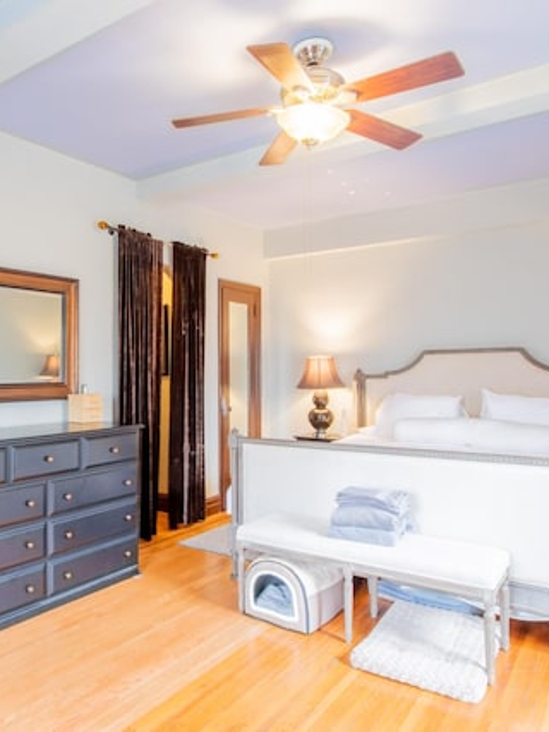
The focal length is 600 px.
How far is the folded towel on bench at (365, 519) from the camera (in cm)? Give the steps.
Edges: (330, 517), (412, 517)
Physical size ≈ 38.8 cm
Size in the image = 412 - 330 = 82 px
Distance from the camera = focal length * physical size / size in the image = 600 * 38.8 / 82 = 283.9 cm
